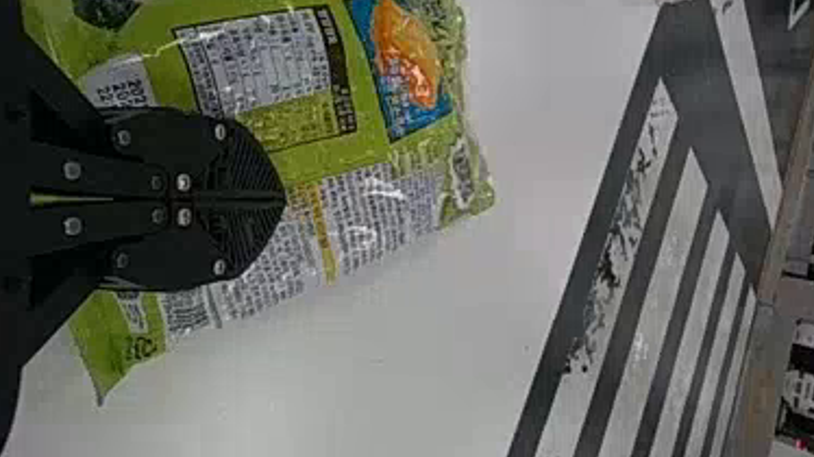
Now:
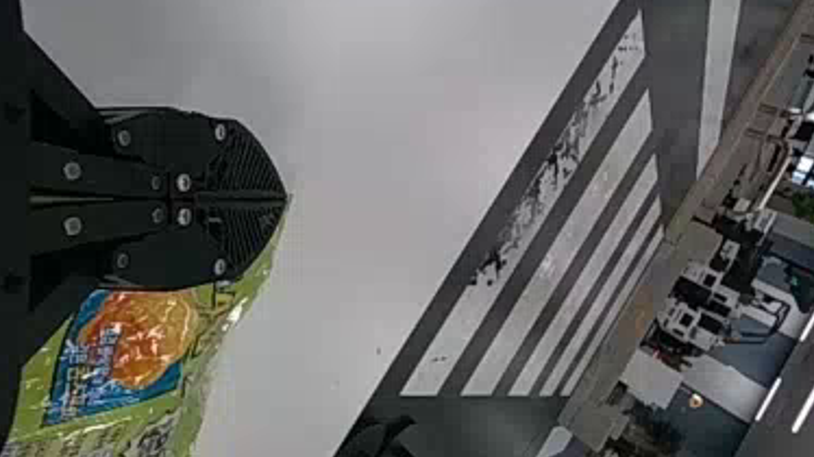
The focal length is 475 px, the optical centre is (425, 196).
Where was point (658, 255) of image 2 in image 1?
[758, 323]
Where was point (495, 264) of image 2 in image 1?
[585, 347]
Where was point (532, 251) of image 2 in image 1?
[619, 329]
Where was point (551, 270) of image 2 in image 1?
[646, 350]
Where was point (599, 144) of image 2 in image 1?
[659, 208]
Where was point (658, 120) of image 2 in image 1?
[711, 175]
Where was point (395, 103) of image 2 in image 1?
[509, 113]
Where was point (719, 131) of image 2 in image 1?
[779, 178]
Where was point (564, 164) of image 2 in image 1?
[629, 233]
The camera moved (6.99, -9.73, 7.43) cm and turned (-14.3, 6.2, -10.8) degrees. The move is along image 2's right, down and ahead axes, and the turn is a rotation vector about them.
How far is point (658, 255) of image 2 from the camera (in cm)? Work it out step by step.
Match in image 1: (758, 323)
Lens distortion: small
Corrected for the turn = (758, 323) rotated by (14.3, -6.2, 10.8) degrees = (658, 247)
Shift in y = 247 - 255 = -8 px, too small to triangulate
Depth ≈ 593.8 cm
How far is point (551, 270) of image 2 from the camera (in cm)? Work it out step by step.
Match in image 1: (646, 350)
Lens distortion: small
Corrected for the turn = (646, 350) rotated by (14.3, -6.2, 10.8) degrees = (558, 254)
Shift in y = 254 - 270 = -16 px
Pixels from centre = 254 - 196 = 58 px
Depth = (focal length · move down - pixels from centre · move ahead) / shift = (475 · (-9.73) - 58 · 7.43) / (-16) = (-4621.75 - 430.94) / (-16) = -5052.69 / (-16) = 315.8 cm
